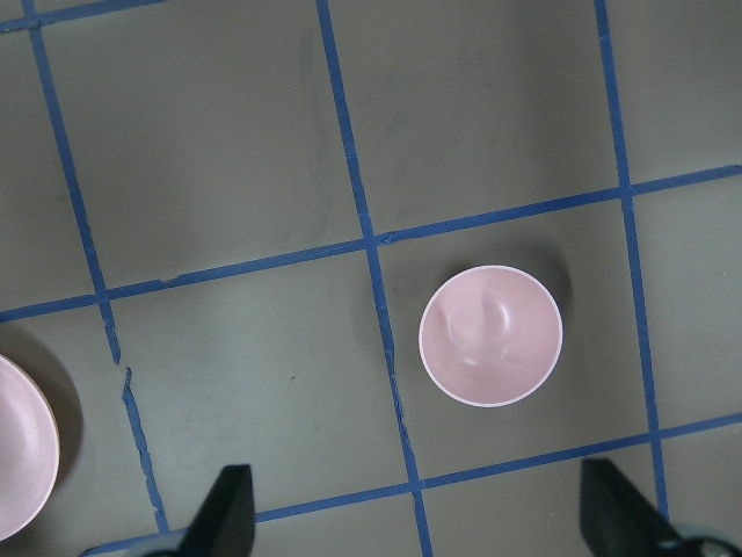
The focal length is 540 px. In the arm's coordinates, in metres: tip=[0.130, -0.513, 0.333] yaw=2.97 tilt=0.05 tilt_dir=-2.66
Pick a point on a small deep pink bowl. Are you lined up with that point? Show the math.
Small deep pink bowl: pixel (490, 325)
Going straight down, the gripper lands at: (374, 318)
Error right in the picture ≈ 0.106 m
Error up in the picture ≈ -0.008 m
Picture right, in the arm's axes = (cos(yaw), sin(yaw)) = (cos(2.97), sin(2.97)) = (-0.985, 0.171)
Picture up, in the arm's axes = (-sin(yaw), cos(yaw)) = (-0.171, -0.985)
Move = error right × picture right + error up × picture up = 0.106 × (-0.985, 0.171) + (-0.008) × (-0.171, -0.985) = (-0.103, 0.026) m
Goal = tip + move = (0.130, -0.513) + (-0.103, 0.026) = (0.027, -0.487) m
Length of the move = √((-0.103)² + 0.026²) = 0.106 m
Lined up (within 0.02 m)? 0.106 ≥ 0.02, so no
